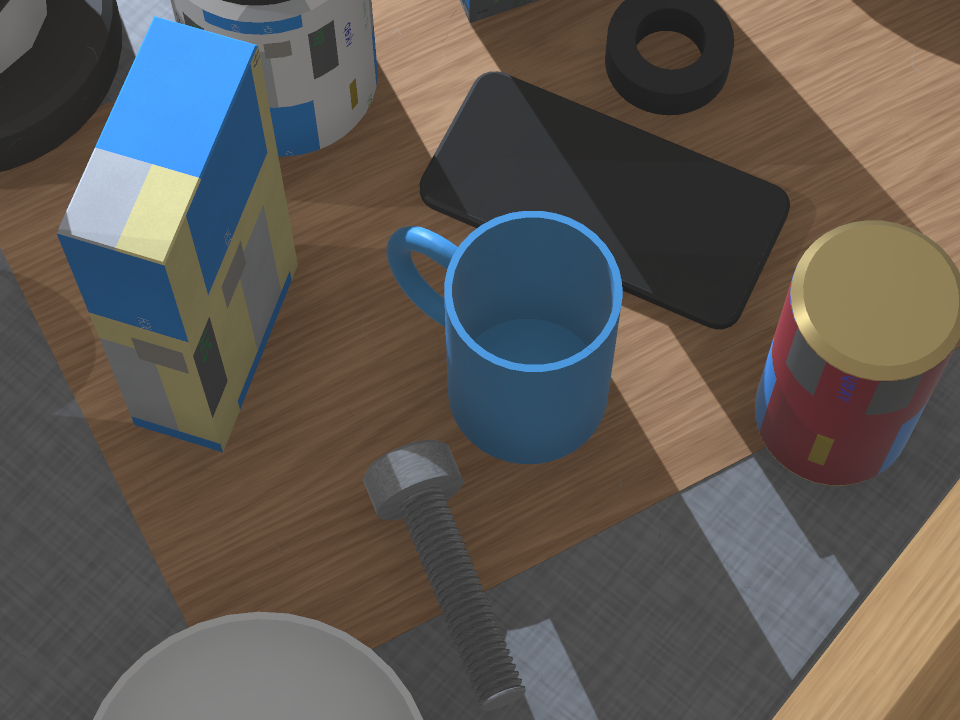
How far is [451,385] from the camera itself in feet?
2.87

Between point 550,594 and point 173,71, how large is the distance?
26.8cm

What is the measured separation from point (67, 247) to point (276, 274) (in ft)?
0.54

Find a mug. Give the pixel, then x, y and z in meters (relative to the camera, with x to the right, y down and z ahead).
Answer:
(522, 317), at (0.018, -0.018, 0.915)

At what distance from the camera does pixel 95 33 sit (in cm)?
93.7

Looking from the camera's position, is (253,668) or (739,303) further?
(739,303)

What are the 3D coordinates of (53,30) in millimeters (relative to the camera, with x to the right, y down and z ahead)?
(-188, -145, 937)

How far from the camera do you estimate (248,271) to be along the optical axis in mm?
847

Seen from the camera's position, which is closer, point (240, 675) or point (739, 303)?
point (240, 675)

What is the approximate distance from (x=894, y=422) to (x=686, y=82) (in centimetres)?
20.2

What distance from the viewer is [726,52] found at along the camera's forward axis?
3.122 ft

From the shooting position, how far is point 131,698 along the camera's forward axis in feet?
2.73

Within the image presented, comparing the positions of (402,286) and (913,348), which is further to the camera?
(402,286)

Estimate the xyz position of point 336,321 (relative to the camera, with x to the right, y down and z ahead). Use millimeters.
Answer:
(-62, -17, 920)

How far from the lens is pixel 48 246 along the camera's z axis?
0.94 meters

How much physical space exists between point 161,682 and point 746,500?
0.25m

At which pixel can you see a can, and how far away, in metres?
[857,351], 0.781 metres

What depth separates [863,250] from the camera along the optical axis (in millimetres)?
798

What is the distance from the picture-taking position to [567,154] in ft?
3.10
